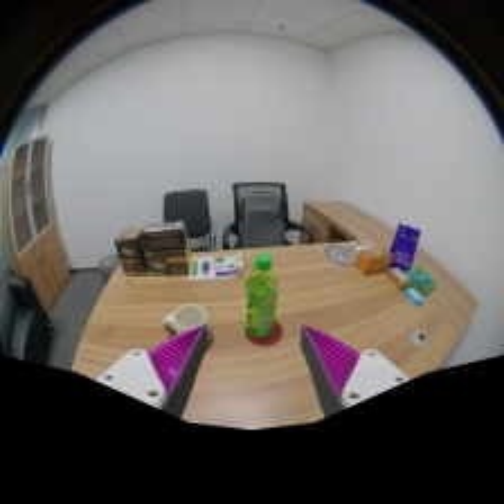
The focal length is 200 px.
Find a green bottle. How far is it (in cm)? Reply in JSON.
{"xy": [262, 300], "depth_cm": 36.7}
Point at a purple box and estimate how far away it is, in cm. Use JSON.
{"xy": [403, 246], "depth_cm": 62.0}
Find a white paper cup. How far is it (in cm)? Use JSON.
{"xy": [187, 322], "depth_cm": 41.5}
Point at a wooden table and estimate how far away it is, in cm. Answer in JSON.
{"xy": [248, 388], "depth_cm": 31.0}
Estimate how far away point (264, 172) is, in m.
1.728
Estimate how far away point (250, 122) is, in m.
1.482
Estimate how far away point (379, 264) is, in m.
0.628
